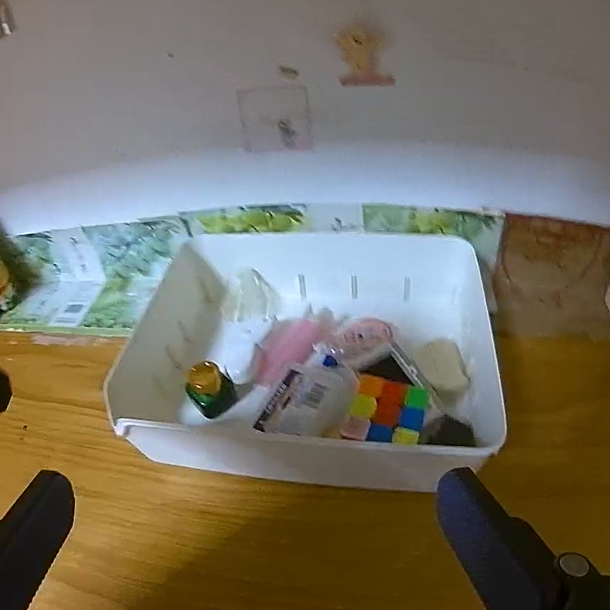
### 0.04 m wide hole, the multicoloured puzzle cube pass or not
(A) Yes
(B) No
(B) No

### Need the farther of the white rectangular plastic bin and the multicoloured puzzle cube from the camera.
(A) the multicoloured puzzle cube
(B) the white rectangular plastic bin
(B) the white rectangular plastic bin

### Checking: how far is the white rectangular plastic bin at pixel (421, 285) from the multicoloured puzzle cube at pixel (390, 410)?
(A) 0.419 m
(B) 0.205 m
(B) 0.205 m

